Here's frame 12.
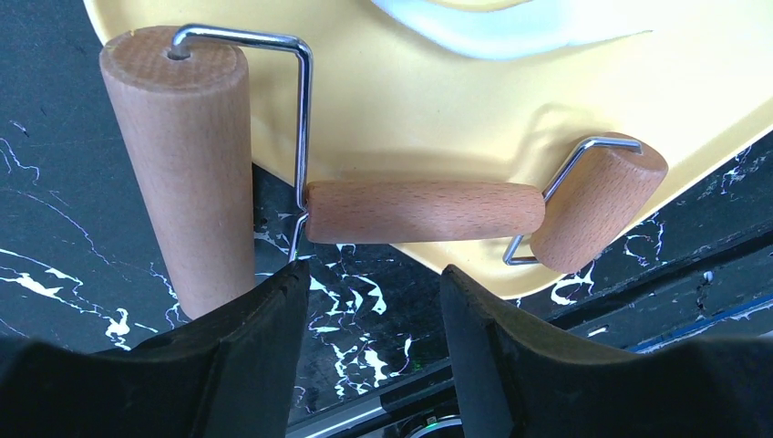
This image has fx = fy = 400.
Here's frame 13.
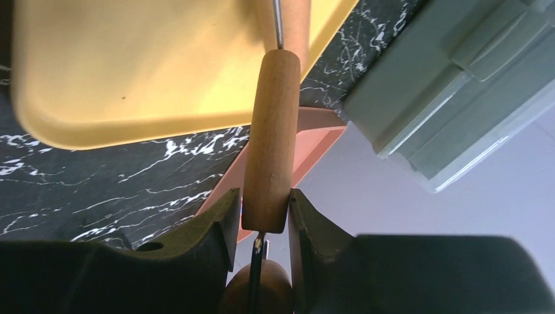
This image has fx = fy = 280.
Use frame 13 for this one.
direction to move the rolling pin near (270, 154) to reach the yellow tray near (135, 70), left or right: left
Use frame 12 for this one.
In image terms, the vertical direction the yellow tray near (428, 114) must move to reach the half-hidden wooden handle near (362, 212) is down.
